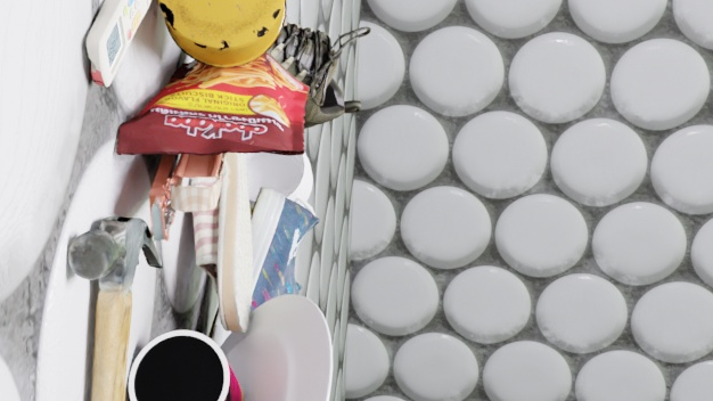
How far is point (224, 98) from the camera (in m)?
0.81
